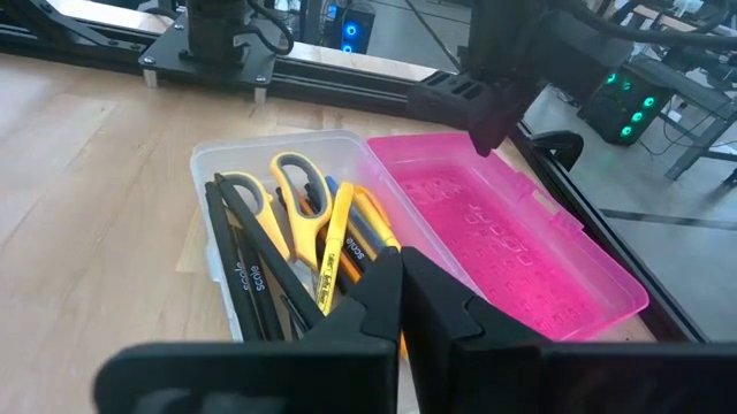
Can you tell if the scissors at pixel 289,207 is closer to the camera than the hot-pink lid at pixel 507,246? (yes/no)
Yes
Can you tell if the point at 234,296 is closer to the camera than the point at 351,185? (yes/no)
Yes
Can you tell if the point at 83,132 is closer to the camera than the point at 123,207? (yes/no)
No
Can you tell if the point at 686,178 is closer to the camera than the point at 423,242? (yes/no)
No
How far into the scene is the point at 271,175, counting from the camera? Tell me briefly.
That's 28.6 cm.
